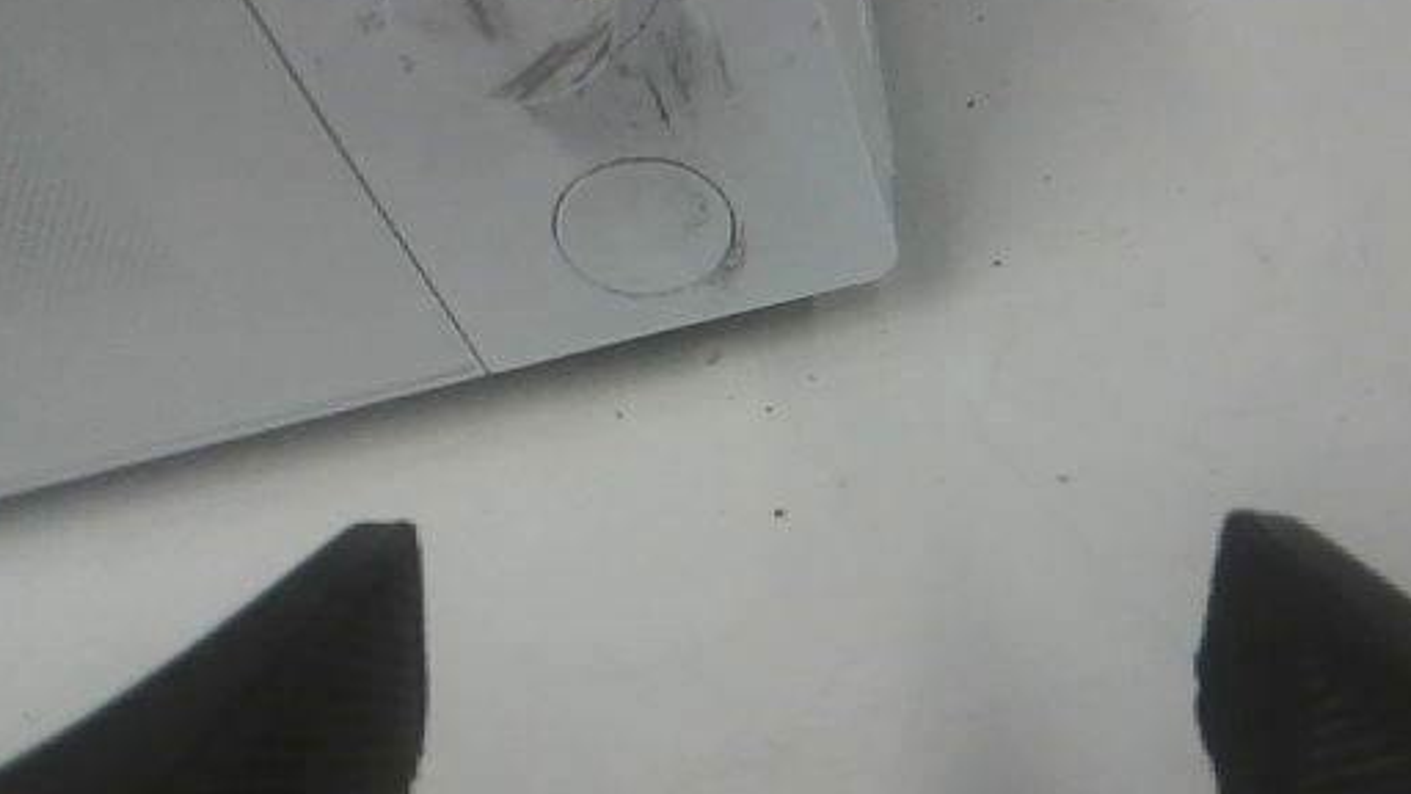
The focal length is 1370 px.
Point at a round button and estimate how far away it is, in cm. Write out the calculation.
Position in the image: (643, 227)
Edge pixels: (555, 228), (737, 228)
Size in pixels = 737 − 555 = 182 px
Actual size ≈ 3.6 cm
Distance from the camera = focal length × actual size / size in pixels = 1370 × 3.6 / 182 = 27.1 cm
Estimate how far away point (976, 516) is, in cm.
25.4
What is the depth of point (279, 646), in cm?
9.1
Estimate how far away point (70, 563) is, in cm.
31.9
